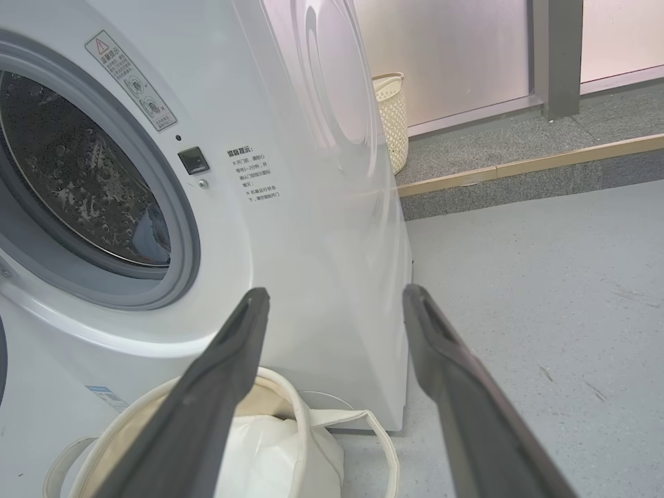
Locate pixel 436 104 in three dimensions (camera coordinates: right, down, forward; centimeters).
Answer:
(36.8, -51.4, 120.1)

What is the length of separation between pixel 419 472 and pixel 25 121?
771 mm

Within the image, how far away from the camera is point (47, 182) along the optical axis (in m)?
0.518

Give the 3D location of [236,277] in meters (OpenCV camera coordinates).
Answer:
(-0.112, 0.033, 0.398)

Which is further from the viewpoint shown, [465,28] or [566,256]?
[465,28]

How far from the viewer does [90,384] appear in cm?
67.0

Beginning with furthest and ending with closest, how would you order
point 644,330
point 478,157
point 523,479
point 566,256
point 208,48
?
point 478,157
point 566,256
point 644,330
point 208,48
point 523,479

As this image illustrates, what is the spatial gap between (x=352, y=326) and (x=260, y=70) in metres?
0.271

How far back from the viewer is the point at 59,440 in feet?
2.609

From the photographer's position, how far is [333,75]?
15.36 inches

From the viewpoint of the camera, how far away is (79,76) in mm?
286

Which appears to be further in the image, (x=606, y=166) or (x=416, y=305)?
(x=606, y=166)

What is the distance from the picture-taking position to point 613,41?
1.010 m

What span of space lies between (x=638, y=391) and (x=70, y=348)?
2.982 feet

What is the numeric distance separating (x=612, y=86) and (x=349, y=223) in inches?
45.89

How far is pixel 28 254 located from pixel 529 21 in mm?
1348

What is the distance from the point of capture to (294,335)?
1.377 feet

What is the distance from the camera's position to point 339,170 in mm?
378

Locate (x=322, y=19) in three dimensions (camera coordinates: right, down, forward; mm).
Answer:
(-11, -252, 371)

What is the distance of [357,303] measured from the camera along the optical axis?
38.9 cm

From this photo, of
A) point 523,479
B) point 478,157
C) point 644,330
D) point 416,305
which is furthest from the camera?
point 478,157

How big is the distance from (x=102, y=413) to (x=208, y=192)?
810 millimetres
